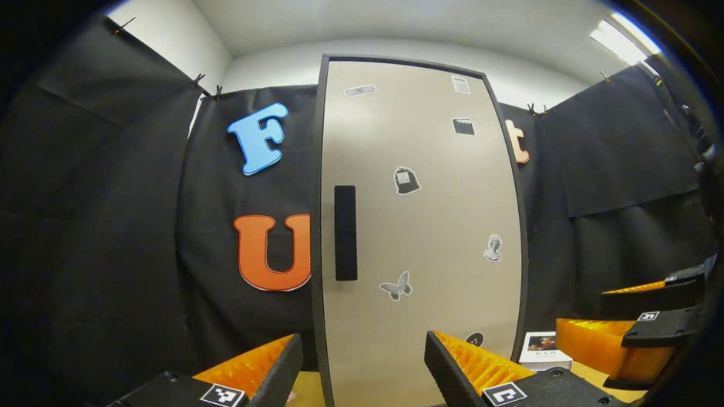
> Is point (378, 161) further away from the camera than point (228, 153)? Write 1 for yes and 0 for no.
0
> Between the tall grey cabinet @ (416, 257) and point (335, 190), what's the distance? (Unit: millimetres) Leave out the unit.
170
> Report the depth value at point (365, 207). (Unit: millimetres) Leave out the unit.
373
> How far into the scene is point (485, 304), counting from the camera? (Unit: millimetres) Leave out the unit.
361
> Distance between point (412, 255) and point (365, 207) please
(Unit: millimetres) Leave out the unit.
110
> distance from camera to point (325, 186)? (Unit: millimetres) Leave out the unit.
374
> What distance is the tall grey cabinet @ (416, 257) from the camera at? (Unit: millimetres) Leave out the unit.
366
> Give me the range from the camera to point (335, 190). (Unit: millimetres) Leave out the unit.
373
